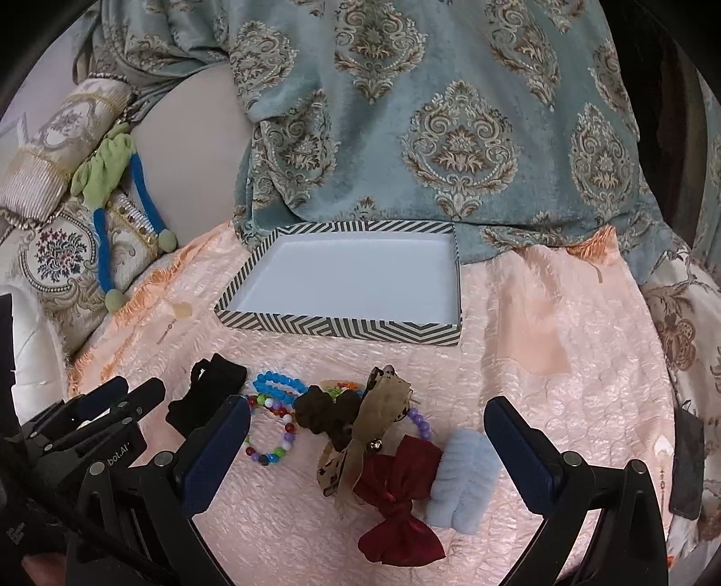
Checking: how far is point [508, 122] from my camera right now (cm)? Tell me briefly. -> The distance from the camera to point [508, 122] is 33.6 cm.
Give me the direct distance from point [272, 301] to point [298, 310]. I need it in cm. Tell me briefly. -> Measured in 3D, the distance from point [272, 301] to point [298, 310] is 5.6 cm.
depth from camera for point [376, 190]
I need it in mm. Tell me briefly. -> Relative to the camera, point [376, 190] sits at a depth of 470 mm.
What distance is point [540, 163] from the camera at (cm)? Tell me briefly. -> The z-distance from the camera to point [540, 163] is 34.4 cm.
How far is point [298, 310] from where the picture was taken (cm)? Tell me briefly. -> The z-distance from the camera to point [298, 310] is 37.5 cm.
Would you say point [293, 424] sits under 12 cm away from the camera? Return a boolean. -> false
